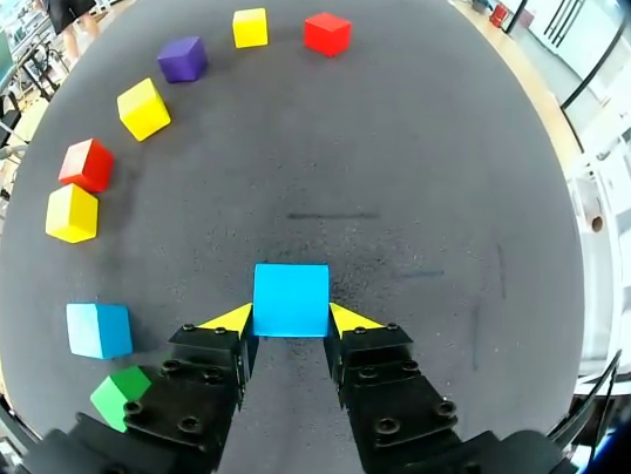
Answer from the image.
From the spot at 480,272 to the blue cube at 290,299 it is 0.13 m.
From the viewpoint of this photo, the blue cube at 290,299 is 0.09 m away.
The spot at 271,394 sits 0.11 m from the camera.
As the crow flies, the spot at 271,394 to the spot at 252,296 is 0.06 m.
Along the camera's viewing axis, the spot at 149,298 is 0.12 m out.
Seen from the camera, the spot at 373,334 lies at a depth of 0.08 m.
